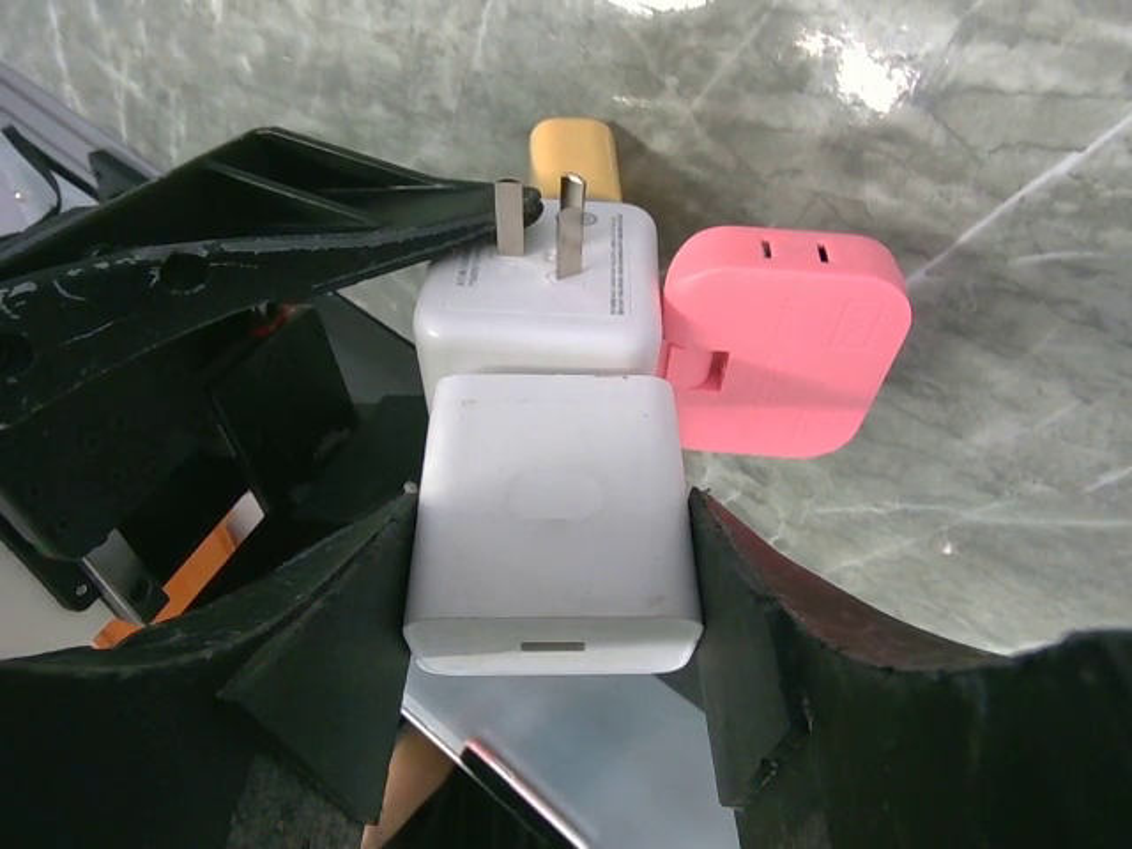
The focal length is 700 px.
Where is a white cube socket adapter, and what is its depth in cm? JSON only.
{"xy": [556, 570], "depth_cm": 12.6}
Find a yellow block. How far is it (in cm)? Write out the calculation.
Pixel: (568, 145)
Endpoints: (531, 159), (616, 159)
Apparent span = 616 − 531 = 85 px
Real span ≈ 2.6 cm
Distance = focal length × real span ÷ apparent span = 700 × 2.6 ÷ 85 = 21.4 cm
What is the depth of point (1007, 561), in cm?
22.1
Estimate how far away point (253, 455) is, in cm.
19.6
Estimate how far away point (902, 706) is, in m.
0.05
